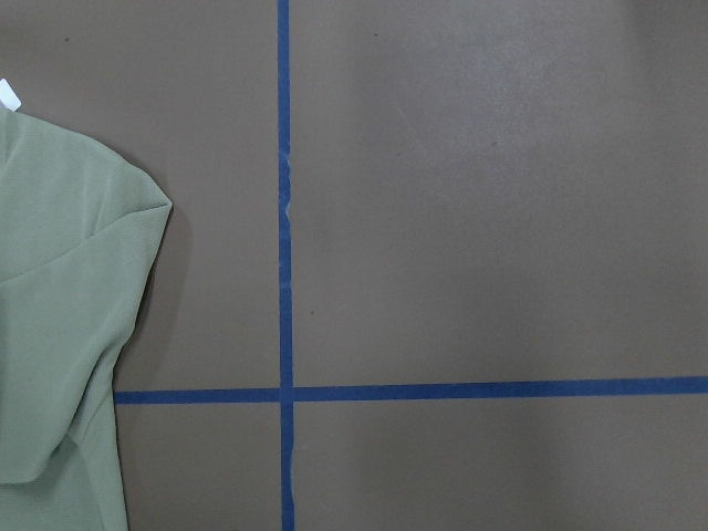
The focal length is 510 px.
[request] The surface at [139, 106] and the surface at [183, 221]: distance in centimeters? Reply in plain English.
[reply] They're about 11.5 cm apart.
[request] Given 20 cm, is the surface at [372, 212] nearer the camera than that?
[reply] no
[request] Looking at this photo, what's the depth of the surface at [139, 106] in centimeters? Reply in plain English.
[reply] 43.9 cm.
